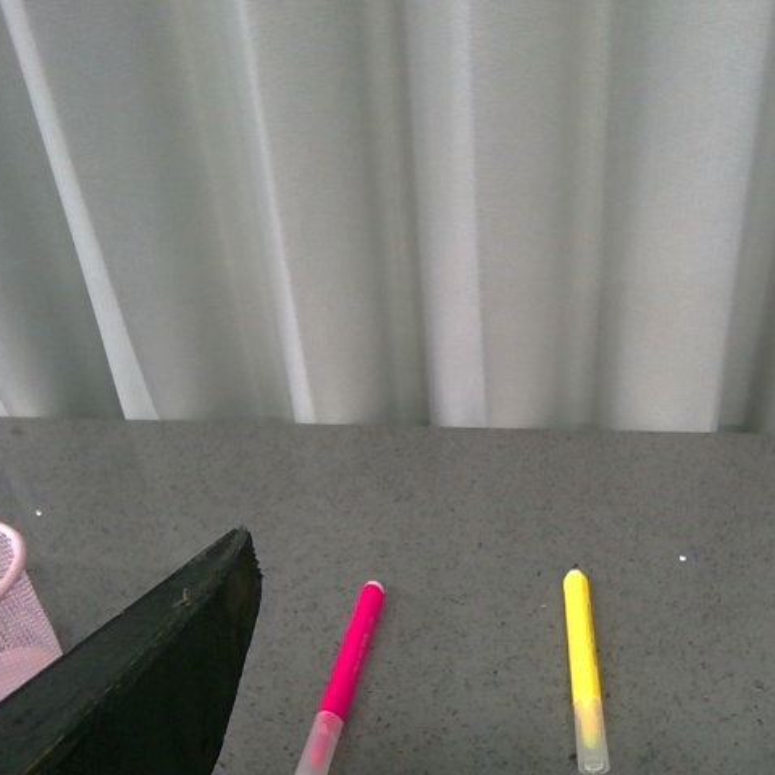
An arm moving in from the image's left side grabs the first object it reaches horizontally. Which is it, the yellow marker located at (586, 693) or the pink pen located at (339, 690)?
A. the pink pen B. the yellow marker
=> A. the pink pen
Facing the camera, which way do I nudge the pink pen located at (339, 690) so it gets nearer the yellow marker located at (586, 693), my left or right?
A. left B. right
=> A. left
